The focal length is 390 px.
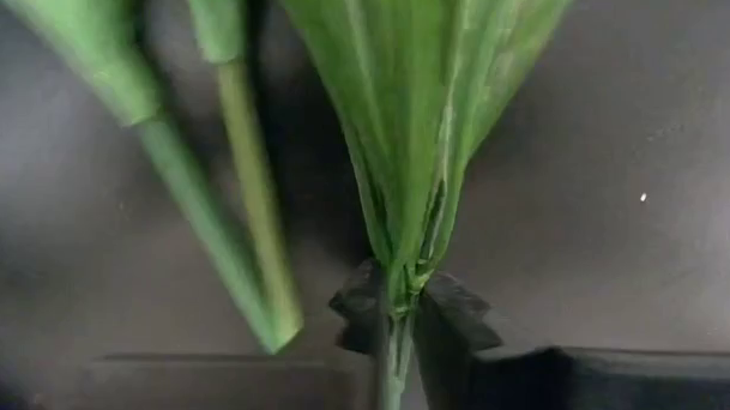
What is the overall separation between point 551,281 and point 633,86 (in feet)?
0.212

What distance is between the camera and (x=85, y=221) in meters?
0.102

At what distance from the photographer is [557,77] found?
9.6 centimetres

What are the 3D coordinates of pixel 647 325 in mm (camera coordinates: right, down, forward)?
(109, 46, 147)

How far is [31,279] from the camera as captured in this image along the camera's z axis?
0.359 ft

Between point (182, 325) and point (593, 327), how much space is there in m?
0.146

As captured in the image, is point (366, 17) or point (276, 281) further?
point (276, 281)

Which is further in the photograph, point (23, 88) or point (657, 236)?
point (657, 236)

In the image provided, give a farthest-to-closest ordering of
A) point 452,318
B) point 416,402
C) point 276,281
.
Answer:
point 416,402 → point 276,281 → point 452,318

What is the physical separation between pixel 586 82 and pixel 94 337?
0.534 ft

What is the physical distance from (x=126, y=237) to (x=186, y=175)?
0.095 ft

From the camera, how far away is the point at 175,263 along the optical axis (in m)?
0.111

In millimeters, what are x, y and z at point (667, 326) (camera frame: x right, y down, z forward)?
(118, 47, 149)

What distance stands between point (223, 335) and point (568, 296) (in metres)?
0.119

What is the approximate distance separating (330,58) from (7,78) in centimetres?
7.1

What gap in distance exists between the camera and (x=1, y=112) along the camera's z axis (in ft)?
0.286

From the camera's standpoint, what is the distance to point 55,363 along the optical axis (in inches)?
4.94

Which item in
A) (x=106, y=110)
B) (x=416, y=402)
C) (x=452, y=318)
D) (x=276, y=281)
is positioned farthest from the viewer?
(x=416, y=402)

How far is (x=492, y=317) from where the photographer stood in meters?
0.070

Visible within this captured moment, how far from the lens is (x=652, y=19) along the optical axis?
93 millimetres

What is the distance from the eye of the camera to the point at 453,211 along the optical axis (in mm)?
96

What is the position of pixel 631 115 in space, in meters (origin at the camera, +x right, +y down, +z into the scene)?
(0.072, -0.024, 0.104)

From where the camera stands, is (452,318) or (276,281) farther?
(276,281)
